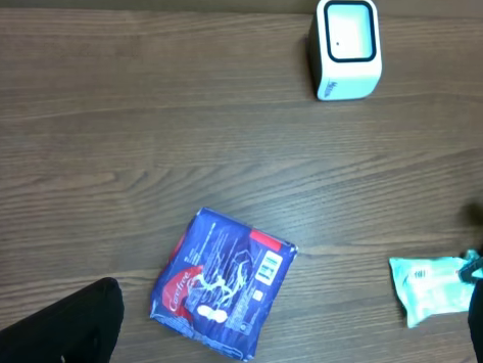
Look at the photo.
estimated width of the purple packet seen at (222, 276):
0.117 meters.
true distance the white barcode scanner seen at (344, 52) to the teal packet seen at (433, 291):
0.335 meters.
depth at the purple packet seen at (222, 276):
0.344 meters.
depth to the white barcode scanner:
0.450 meters.
